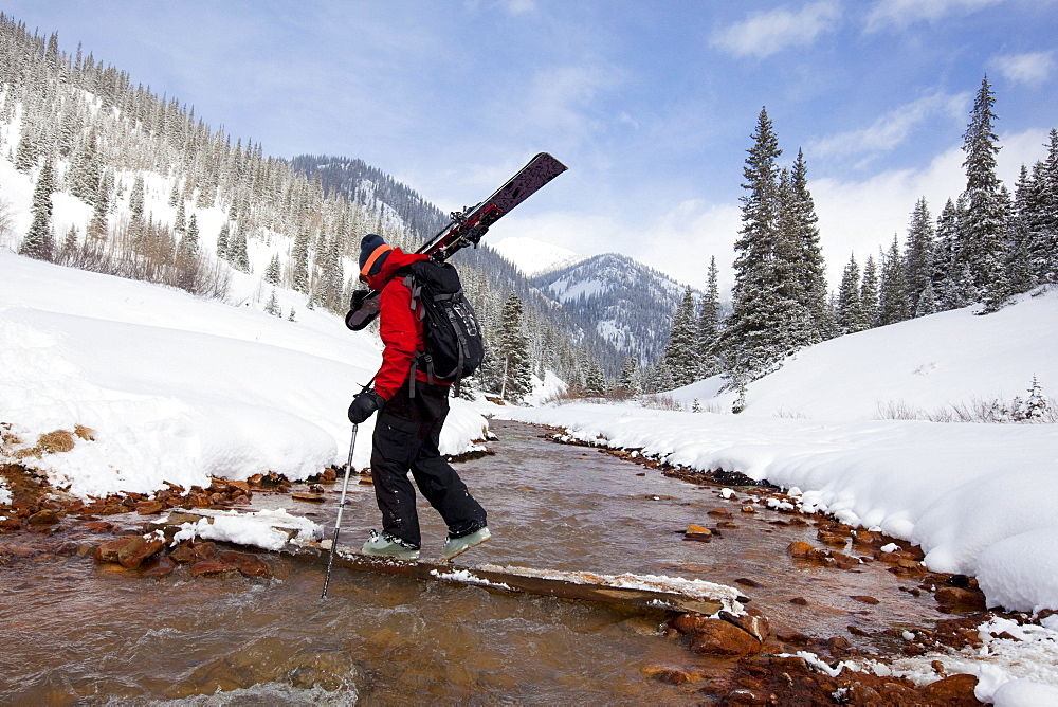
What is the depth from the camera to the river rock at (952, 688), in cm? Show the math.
Edge pixels: (923, 690), (974, 690)
Real size across the line of sight ≈ 24.5 cm
Apparent size = 974 − 923 = 51 px
Focal length ≈ 520 px
Distance = focal length × real size ÷ apparent size = 520 × 24.5 ÷ 51 = 249.8 cm
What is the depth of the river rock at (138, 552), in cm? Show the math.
Edge pixels: (120, 564), (160, 533)
Real size across the line of sight ≈ 37.0 cm
Apparent size = √((160 − 120)² + (564 − 533)²) = 51 px
Distance = focal length × real size ÷ apparent size = 520 × 37.0 ÷ 51 = 377.3 cm
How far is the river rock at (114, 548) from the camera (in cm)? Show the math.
Edge pixels: (93, 552), (134, 537)
Real size across the line of sight ≈ 32.2 cm
Apparent size = √((134 − 93)² + (552 − 537)²) = 44 px
Distance = focal length × real size ÷ apparent size = 520 × 32.2 ÷ 44 = 380.5 cm
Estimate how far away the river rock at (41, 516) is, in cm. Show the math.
Edge pixels: (27, 519), (59, 518)
Real size across the line of sight ≈ 27.7 cm
Apparent size = √((59 − 27)² + (519 − 518)²) = 32 px
Distance = focal length × real size ÷ apparent size = 520 × 27.7 ÷ 32 = 450.1 cm
